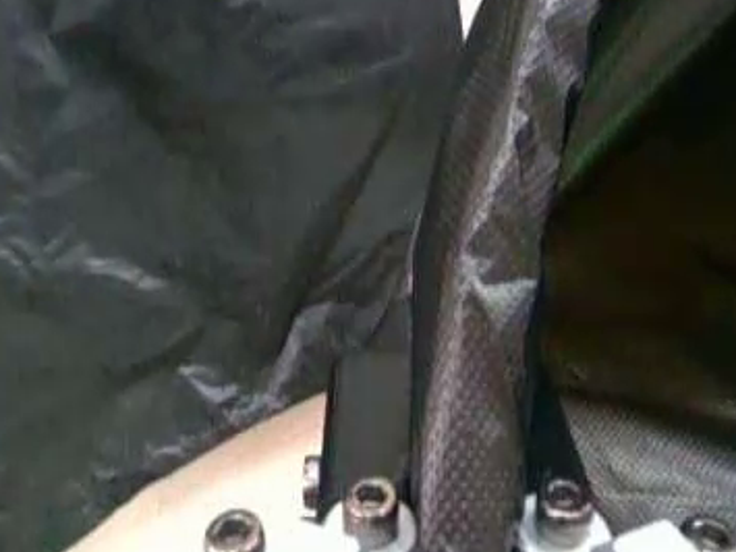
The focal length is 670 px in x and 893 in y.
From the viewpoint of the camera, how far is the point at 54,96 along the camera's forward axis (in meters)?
0.303

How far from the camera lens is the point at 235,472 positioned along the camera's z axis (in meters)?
0.381

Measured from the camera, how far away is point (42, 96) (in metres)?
0.299

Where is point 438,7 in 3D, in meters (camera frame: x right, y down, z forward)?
(0.039, -0.110, 0.378)

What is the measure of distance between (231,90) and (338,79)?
0.188 feet

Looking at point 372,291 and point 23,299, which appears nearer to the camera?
point 23,299

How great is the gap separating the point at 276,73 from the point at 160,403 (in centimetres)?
13.8

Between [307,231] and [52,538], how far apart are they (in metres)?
0.170

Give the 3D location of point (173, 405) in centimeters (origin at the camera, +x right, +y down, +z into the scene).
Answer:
(-10.1, 5.0, 34.6)

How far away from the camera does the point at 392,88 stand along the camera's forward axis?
37.3cm

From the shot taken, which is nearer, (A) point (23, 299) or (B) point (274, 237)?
(A) point (23, 299)

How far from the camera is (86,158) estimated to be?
31.2 centimetres

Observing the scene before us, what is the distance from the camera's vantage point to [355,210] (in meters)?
0.379

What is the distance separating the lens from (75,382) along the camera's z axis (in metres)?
0.312

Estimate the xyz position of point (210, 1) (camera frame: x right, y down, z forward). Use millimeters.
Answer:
(-75, -97, 326)

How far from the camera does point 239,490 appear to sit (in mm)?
387

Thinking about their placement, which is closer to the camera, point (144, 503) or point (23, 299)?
point (23, 299)

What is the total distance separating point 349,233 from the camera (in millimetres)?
379

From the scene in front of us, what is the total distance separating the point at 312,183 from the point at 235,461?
0.125m

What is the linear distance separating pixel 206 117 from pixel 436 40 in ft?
0.431

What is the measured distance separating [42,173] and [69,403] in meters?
0.079
